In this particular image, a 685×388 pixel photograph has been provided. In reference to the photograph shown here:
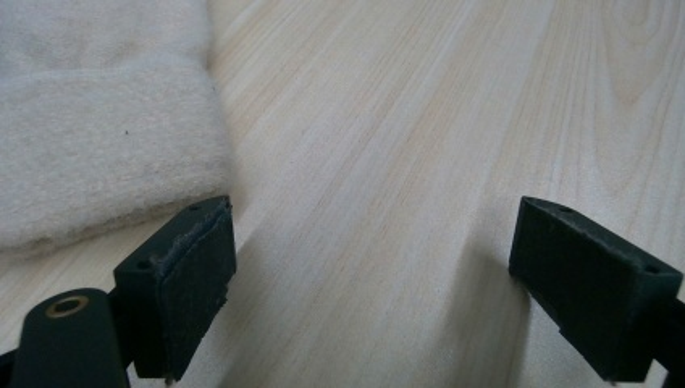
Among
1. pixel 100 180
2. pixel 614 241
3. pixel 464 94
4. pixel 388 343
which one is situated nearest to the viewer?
pixel 614 241

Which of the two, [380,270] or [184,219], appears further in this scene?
[380,270]

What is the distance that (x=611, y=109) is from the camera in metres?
0.13

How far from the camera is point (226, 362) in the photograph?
0.299 ft

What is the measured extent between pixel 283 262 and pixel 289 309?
14 millimetres

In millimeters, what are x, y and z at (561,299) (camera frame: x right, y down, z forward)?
(47, 23, 73)

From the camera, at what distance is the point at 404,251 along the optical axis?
105mm

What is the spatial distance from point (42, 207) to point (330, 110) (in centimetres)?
10.0

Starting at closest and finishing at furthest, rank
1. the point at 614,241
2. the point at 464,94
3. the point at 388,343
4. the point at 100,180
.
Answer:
1. the point at 614,241
2. the point at 388,343
3. the point at 100,180
4. the point at 464,94

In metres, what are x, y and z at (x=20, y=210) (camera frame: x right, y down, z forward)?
(-0.098, 0.005, 0.106)

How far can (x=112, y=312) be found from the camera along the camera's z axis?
0.06 metres

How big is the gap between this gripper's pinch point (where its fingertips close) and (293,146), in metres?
0.04

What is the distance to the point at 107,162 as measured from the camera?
11.6 cm

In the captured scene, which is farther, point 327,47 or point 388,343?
point 327,47

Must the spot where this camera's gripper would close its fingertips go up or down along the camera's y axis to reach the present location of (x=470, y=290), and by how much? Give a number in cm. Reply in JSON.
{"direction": "down", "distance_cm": 2.1}

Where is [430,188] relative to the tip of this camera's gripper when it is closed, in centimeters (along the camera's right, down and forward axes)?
(1.9, -0.8, 0.3)

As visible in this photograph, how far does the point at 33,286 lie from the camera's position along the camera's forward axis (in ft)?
0.33

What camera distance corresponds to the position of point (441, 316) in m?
0.10

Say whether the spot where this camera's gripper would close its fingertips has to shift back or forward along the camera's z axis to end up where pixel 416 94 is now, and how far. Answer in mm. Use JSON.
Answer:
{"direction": "forward", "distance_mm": 22}

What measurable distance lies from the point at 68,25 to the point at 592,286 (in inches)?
8.34

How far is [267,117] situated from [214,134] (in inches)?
0.79

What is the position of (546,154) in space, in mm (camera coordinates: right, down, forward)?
(72, -14, 122)

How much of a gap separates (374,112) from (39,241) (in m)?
0.12

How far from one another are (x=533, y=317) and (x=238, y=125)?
0.372 feet

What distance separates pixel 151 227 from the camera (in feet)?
0.36

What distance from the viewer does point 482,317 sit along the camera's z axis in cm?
9.7

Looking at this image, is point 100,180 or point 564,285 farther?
point 100,180
